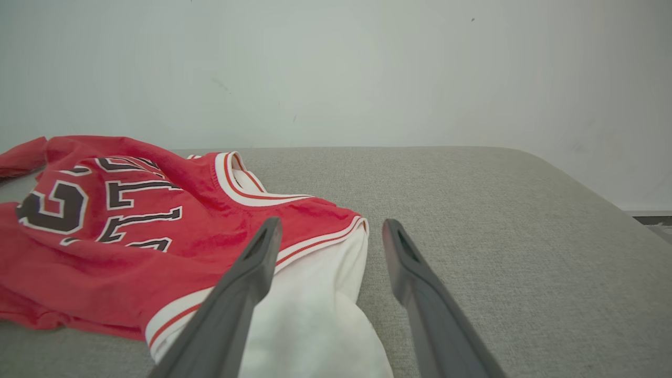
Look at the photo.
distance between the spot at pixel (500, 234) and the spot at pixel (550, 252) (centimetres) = 3.9
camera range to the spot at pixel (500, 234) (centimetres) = 22.8
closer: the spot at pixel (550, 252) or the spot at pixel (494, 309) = spot at pixel (494, 309)
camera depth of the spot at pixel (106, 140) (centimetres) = 24.9
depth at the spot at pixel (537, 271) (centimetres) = 19.5
